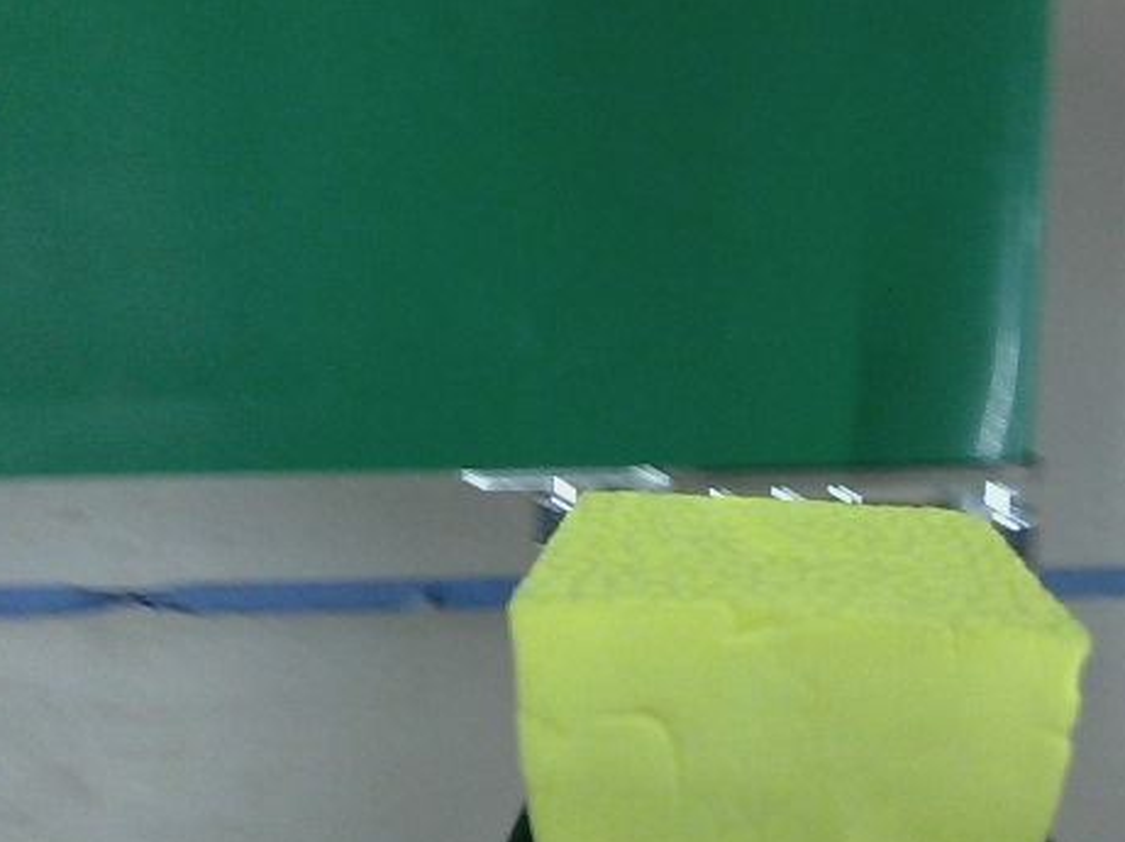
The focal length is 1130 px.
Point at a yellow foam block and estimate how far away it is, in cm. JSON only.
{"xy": [801, 708], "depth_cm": 12.3}
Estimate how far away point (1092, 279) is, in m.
0.333
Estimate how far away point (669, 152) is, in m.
0.252
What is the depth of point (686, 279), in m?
0.256
